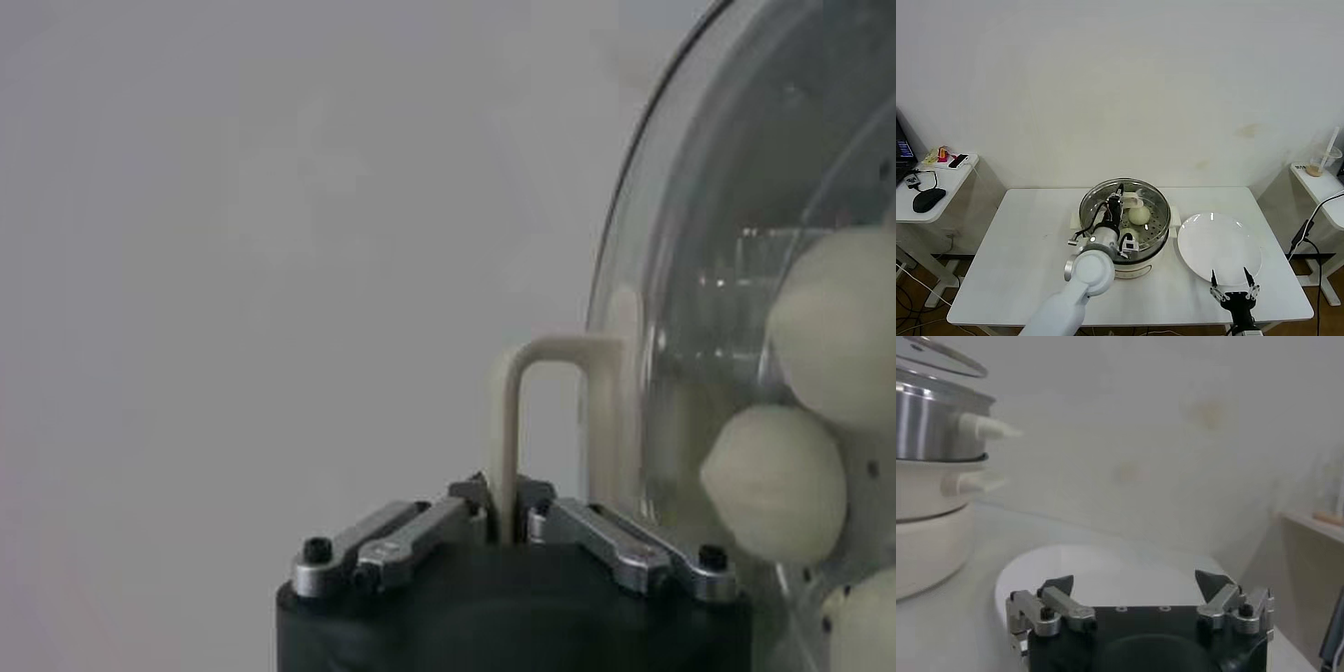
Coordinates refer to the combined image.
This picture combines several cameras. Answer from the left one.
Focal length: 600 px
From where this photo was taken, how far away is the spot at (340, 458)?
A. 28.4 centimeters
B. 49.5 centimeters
B
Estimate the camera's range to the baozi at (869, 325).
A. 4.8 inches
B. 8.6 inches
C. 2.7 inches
B
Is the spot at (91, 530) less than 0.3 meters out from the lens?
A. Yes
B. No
B
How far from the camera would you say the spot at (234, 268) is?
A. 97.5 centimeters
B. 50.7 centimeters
B
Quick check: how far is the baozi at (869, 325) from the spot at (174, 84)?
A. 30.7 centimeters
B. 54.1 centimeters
B
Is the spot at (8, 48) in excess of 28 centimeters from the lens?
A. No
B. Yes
B
